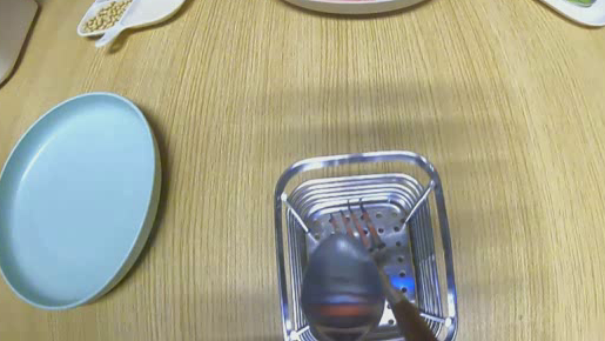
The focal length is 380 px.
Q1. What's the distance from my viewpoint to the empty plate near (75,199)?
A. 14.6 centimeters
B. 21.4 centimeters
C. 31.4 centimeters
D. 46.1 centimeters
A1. C

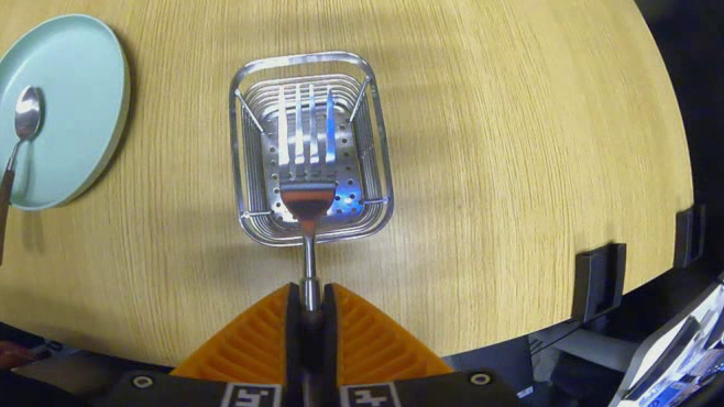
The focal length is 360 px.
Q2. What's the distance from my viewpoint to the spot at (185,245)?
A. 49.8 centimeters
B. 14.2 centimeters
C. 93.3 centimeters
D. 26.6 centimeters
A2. D

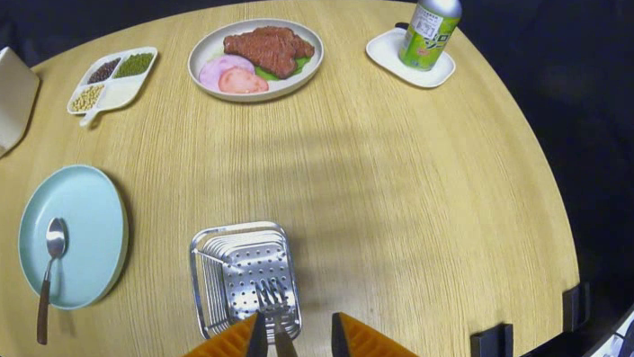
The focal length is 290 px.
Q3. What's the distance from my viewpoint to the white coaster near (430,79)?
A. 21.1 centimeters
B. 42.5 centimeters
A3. B

